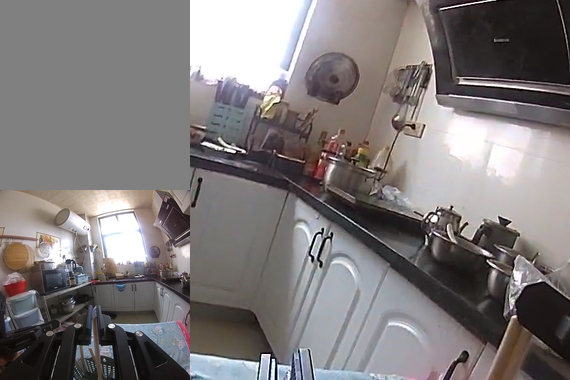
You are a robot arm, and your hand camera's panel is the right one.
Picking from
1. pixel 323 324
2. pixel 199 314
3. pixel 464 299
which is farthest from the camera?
pixel 199 314

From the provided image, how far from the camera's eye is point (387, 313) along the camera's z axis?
3.383 ft

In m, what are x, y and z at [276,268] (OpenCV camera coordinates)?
(-0.429, 0.326, 1.695)

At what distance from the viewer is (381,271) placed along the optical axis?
110.5 cm

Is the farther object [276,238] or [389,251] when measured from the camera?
[276,238]

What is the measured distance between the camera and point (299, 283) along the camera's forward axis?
149.1cm

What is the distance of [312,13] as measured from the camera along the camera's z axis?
2225 millimetres

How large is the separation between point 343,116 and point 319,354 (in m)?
1.468

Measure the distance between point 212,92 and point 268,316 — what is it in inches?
46.66

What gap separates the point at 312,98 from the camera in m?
2.282

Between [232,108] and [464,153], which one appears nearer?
[464,153]

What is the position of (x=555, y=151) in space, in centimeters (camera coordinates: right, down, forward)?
(61.9, -15.5, 139.1)

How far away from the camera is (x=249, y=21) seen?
2.144m

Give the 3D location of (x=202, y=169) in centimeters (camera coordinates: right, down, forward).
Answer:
(-69.3, -9.5, 156.3)

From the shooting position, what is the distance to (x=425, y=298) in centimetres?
93.1

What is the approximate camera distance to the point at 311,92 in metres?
2.272

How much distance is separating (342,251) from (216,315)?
33.01 inches

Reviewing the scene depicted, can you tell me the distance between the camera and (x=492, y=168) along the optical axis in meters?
1.628

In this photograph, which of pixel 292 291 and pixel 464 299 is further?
pixel 292 291

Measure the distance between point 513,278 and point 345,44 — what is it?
190.5cm

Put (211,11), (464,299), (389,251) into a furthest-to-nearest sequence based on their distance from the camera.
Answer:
(211,11)
(389,251)
(464,299)

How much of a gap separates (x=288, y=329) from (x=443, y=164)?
97.4 cm

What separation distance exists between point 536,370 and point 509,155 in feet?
3.470
